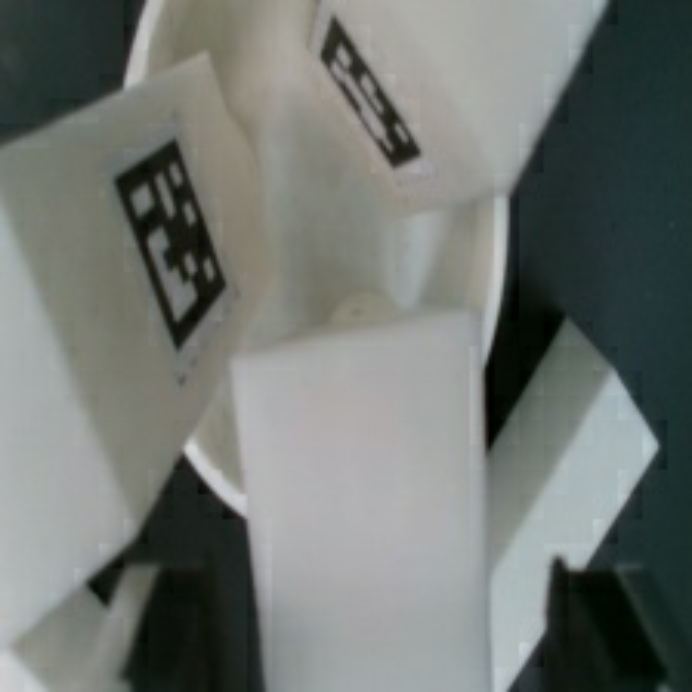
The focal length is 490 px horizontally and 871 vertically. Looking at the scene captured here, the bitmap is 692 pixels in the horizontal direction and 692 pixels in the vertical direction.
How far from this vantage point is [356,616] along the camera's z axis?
0.073 m

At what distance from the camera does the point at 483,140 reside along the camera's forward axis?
2.52 inches

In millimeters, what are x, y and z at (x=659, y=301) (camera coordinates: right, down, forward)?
(103, -7, 164)

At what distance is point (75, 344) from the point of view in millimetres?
71

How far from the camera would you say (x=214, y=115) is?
11.9cm

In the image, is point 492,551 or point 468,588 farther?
point 492,551

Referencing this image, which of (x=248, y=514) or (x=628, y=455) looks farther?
(x=628, y=455)

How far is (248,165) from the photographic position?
0.137 meters

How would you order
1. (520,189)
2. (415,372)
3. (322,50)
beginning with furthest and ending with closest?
(520,189)
(322,50)
(415,372)

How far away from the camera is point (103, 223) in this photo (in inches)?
3.18

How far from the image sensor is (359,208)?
148 millimetres

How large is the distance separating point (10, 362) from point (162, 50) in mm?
73

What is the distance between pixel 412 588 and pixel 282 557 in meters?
0.019

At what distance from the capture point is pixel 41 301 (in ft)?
0.223

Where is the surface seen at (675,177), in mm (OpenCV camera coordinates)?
(104, -29, 157)

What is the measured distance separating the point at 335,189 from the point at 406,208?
39 mm

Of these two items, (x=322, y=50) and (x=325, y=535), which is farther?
(x=322, y=50)

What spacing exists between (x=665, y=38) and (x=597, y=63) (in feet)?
0.070

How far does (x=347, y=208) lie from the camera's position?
0.149m

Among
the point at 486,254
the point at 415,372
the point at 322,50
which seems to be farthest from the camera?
the point at 486,254

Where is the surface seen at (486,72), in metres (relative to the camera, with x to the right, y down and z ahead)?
(0.017, -0.019, 0.062)

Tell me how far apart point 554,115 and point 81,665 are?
0.597 ft

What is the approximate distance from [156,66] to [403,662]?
0.101m
